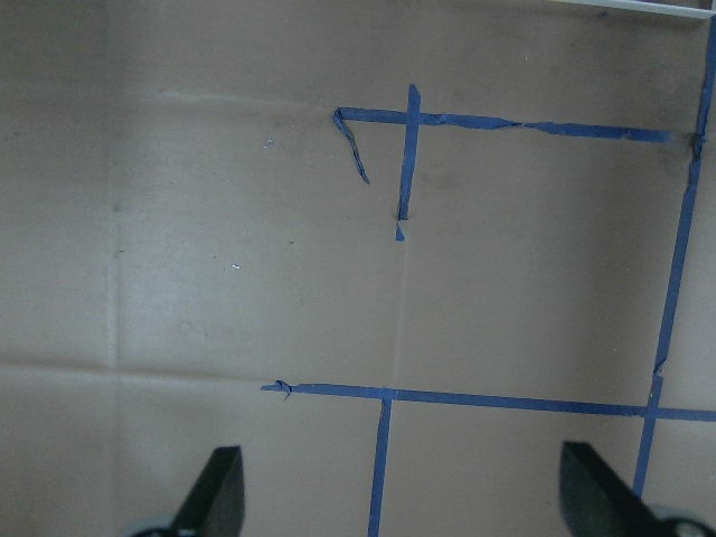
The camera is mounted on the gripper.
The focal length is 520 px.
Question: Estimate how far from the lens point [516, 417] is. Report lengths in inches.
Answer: Roughly 19 in.

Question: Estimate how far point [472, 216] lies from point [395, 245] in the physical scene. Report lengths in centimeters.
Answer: About 7 cm, straight-line.

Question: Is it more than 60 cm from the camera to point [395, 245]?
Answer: no

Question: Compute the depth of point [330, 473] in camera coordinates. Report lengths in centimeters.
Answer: It's about 48 cm away.

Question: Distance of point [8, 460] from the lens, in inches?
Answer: The camera is 19 in from point [8, 460].

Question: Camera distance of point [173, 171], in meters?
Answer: Around 0.44 m.

